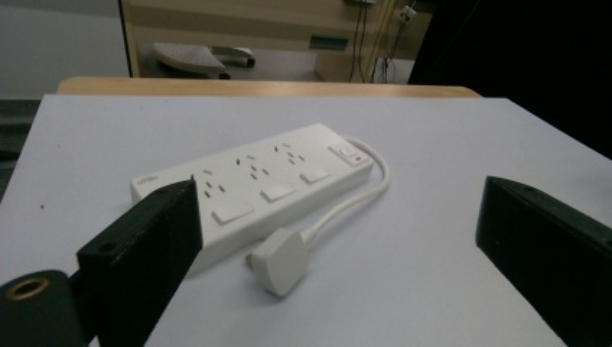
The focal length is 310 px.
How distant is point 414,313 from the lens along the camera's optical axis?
230 millimetres

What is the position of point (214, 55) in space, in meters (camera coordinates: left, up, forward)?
(0.610, 0.782, 2.071)

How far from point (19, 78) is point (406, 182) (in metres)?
1.53

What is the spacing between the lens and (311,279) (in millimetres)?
234

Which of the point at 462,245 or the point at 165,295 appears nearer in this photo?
the point at 165,295

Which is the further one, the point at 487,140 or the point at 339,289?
the point at 487,140

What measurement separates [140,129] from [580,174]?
605 mm

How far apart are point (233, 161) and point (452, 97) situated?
56.5cm

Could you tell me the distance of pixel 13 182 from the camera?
24.8cm

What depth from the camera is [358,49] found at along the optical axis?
66.88 inches

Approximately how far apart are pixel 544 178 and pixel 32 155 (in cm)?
59.5

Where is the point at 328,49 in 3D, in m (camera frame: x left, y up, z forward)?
(-0.116, 0.651, 1.645)

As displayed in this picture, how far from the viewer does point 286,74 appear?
2.15 metres

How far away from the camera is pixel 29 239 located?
214 mm

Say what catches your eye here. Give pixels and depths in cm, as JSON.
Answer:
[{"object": "white plug", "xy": [282, 260], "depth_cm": 20.7}, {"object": "white power strip", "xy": [267, 177], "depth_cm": 27.7}]

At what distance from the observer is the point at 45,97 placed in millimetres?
341

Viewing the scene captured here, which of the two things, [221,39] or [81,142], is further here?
[221,39]

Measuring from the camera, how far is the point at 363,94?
582 millimetres
